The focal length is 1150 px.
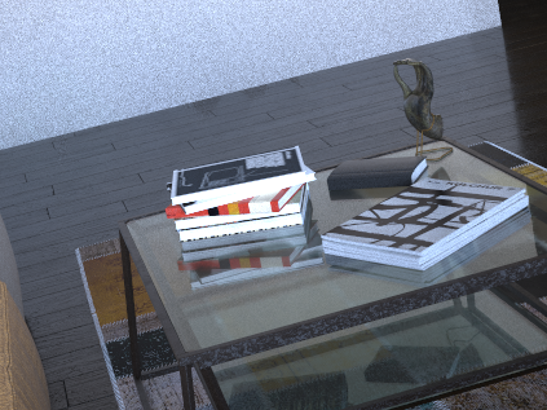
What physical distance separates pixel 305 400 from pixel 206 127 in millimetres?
2932

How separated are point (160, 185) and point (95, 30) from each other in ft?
4.34

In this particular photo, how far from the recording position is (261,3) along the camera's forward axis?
5.33 metres

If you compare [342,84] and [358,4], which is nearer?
[342,84]

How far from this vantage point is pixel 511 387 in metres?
2.32

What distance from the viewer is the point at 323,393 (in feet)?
6.65

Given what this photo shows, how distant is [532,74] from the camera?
4.64 meters

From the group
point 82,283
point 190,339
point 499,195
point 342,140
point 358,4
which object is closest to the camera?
point 190,339

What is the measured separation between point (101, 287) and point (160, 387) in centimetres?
72

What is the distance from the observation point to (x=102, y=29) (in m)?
5.18

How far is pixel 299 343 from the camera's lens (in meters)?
2.23

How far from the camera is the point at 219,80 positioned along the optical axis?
5.38 metres

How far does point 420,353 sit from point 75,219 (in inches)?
82.1

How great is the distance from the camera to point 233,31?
534 centimetres

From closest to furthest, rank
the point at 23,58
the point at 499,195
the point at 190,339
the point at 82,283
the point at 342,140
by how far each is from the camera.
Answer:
the point at 190,339
the point at 499,195
the point at 82,283
the point at 342,140
the point at 23,58

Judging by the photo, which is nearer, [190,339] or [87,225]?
[190,339]

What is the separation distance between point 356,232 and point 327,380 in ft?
0.88

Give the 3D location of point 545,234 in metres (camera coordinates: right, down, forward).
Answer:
(0.45, 0.05, 1.96)

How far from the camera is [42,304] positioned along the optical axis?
323 cm

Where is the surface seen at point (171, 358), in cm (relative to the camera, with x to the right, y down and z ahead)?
(-24, 36, 272)

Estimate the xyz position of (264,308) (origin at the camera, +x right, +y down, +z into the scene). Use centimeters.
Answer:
(-2, 17, 188)

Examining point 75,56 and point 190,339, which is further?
point 75,56

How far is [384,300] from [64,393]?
111cm
